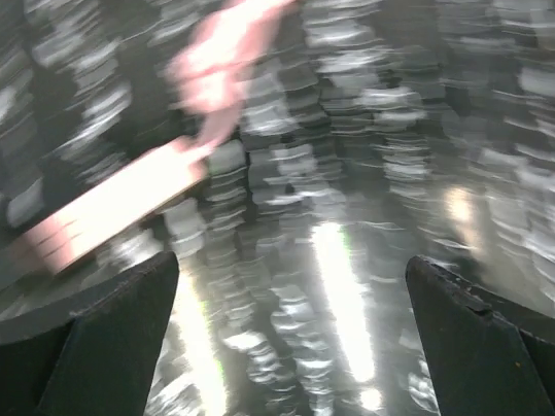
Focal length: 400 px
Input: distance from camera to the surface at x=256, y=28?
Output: 0.396 m
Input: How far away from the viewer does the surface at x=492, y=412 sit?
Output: 0.083 m
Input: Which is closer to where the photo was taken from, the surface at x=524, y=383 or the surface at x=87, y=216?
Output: The surface at x=524, y=383
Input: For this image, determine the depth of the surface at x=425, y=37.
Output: 0.420 m
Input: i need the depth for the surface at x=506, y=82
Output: 0.424 m
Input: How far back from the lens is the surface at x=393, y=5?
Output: 0.418 m
